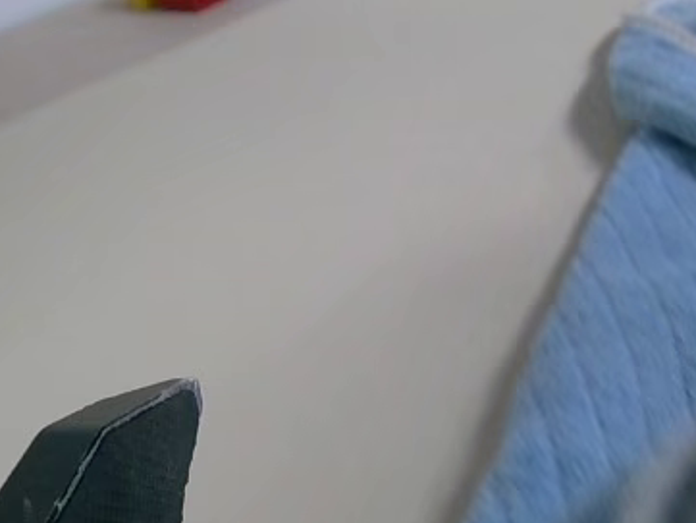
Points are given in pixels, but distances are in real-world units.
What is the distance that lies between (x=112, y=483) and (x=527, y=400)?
0.377 feet

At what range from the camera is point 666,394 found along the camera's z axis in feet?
0.548

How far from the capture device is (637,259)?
213 millimetres

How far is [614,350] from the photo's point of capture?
0.597ft

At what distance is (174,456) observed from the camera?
92 millimetres

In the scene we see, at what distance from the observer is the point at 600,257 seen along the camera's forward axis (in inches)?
8.48

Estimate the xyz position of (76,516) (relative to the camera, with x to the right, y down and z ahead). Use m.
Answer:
(-0.024, 0.022, 0.066)

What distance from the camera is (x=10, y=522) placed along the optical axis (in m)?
0.063

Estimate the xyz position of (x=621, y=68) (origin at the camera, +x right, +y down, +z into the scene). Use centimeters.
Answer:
(10.8, -7.6, 30.2)

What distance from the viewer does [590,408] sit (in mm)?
166

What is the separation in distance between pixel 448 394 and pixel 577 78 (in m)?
0.213

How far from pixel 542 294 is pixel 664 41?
0.146 metres

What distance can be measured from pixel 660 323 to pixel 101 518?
157 millimetres

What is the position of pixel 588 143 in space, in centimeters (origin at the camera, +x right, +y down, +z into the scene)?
(9.3, -4.5, 29.4)

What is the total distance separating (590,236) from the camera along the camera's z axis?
8.89 inches

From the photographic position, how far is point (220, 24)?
0.531 meters
